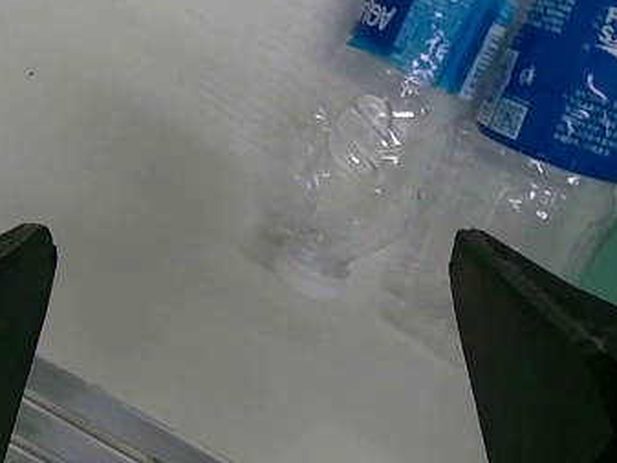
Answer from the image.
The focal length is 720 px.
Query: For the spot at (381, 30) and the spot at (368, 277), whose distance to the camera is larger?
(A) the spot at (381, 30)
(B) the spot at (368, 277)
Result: (B)
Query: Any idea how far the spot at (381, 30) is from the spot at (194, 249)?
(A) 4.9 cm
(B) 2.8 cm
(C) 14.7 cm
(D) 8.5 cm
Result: (C)
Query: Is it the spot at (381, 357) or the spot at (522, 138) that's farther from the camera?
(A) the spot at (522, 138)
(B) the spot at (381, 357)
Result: (B)
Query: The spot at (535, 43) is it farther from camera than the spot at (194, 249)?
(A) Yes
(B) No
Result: (B)
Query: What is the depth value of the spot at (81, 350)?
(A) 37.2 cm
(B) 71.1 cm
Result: (A)
